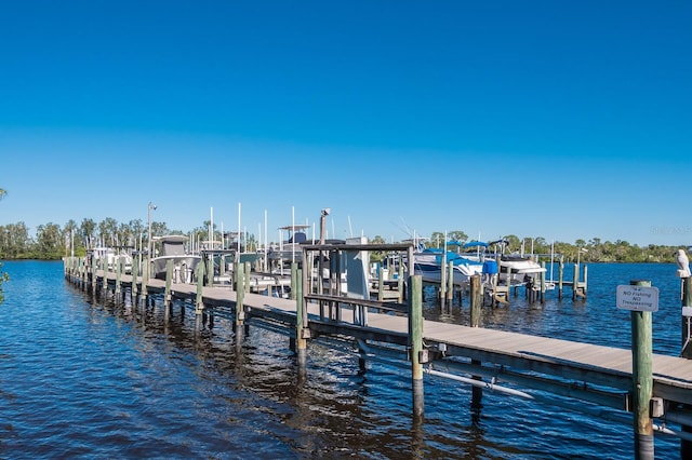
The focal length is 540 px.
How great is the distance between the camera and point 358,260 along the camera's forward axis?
12.2 metres

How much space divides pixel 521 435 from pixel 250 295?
497 inches

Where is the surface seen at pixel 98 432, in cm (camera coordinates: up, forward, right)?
(-393, 1053, -479)

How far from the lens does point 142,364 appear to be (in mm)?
16250

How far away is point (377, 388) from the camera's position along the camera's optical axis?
526 inches

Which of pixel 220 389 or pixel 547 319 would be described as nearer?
pixel 220 389

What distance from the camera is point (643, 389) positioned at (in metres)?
6.90

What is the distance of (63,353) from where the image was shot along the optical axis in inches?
710

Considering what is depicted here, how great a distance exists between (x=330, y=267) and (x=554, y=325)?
55.5ft

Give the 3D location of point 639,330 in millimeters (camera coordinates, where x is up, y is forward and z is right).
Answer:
(-1291, 6941, 3750)

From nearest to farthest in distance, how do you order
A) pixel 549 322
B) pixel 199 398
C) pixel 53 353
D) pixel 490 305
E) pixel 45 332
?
pixel 199 398, pixel 53 353, pixel 45 332, pixel 549 322, pixel 490 305

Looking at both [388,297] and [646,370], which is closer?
[646,370]

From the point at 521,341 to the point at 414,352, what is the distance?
1995 millimetres

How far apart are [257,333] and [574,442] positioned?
1339 cm

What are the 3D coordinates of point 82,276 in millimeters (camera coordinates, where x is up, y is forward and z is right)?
(-3895, 45000, -21803)

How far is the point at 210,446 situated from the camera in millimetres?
9797

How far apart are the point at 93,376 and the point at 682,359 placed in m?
13.9

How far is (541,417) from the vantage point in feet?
37.9

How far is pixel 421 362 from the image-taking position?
10055 millimetres

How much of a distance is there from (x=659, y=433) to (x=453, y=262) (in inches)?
1085

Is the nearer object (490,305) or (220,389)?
(220,389)

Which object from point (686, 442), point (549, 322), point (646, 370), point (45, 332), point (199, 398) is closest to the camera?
point (646, 370)

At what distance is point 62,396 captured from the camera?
507 inches
